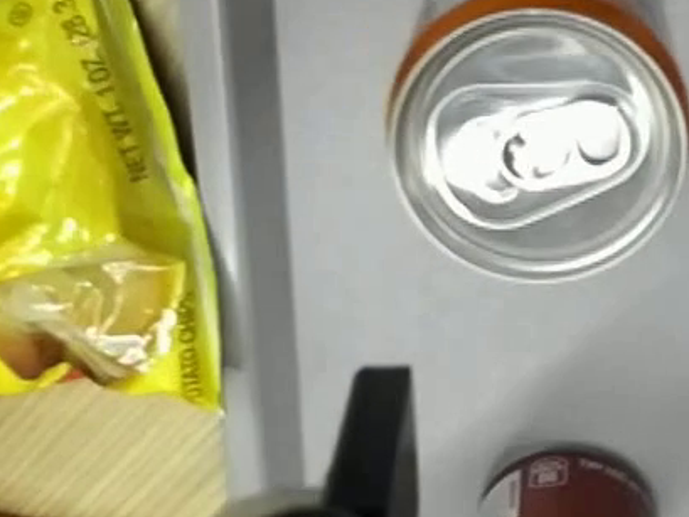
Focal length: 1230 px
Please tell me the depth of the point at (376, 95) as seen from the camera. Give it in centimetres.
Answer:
Roughly 33.2 centimetres.
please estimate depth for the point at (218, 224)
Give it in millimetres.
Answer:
Roughly 341 millimetres.
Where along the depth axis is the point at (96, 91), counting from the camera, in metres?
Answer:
Roughly 0.321 metres.
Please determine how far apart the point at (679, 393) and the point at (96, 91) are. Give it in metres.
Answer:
Roughly 0.185 metres.
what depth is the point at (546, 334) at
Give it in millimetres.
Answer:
Roughly 358 millimetres.
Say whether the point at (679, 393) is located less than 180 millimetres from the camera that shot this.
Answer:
No.
